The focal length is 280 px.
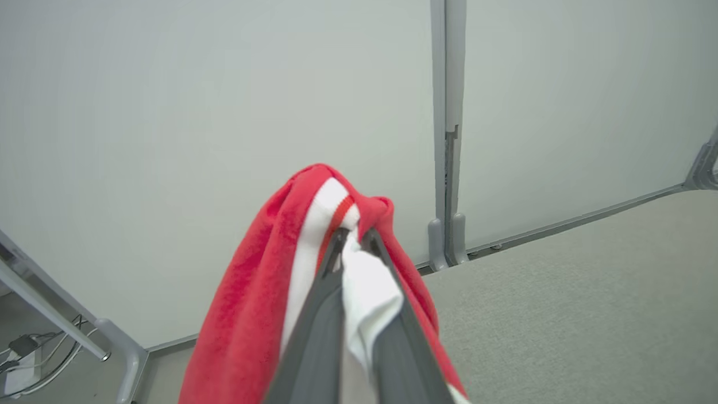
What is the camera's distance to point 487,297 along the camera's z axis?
42.5cm

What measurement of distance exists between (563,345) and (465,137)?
47.8 cm

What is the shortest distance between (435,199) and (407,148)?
0.175 metres

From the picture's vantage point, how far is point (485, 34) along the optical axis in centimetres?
56.5

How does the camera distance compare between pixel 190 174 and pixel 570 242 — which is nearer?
pixel 570 242

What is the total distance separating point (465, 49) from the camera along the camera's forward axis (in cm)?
57.3

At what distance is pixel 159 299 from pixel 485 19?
1.002m

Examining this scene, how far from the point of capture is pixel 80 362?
86.2 centimetres

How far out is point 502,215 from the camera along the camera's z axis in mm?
837

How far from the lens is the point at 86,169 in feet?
1.732

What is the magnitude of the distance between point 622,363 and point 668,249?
25.7 centimetres

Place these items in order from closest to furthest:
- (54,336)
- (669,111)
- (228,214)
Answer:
(228,214), (669,111), (54,336)

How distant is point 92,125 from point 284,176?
35.0 cm

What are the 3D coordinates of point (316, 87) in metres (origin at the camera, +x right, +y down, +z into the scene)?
(-0.082, -0.221, 0.551)

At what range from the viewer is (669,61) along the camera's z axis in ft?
2.225

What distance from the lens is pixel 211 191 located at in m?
0.609

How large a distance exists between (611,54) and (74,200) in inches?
47.96

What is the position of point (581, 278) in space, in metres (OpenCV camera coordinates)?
(0.343, 0.117, 0.416)

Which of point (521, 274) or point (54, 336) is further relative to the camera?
point (54, 336)

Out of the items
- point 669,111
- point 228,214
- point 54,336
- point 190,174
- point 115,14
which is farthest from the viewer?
point 54,336

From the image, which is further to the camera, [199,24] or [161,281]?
[161,281]

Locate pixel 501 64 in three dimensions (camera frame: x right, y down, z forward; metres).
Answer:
(0.305, -0.295, 0.603)

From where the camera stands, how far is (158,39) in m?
0.459
